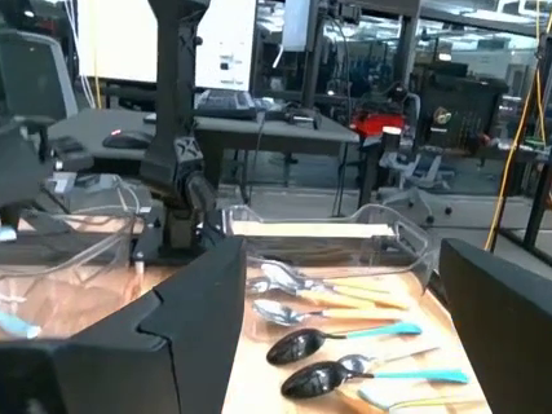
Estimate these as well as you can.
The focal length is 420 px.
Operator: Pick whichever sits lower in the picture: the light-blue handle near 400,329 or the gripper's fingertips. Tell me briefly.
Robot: The light-blue handle near 400,329 is lower in the picture.
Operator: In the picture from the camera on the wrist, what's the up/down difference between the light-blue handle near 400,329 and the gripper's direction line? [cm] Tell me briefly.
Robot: Should be 29 centimetres down.
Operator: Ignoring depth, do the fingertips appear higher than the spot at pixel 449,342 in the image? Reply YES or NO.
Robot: YES.
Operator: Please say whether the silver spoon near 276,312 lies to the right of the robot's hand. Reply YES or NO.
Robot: NO
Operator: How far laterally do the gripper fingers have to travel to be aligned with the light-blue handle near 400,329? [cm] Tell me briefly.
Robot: About 9 centimetres to the right, I think.
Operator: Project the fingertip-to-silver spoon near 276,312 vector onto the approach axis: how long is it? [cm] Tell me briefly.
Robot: Around 31 centimetres forward.
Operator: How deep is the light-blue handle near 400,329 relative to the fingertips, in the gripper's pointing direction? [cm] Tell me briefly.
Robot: 31 centimetres in the pointing direction.
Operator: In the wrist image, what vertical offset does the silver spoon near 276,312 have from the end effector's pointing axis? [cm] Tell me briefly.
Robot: That's 26 centimetres down, gripper frame.
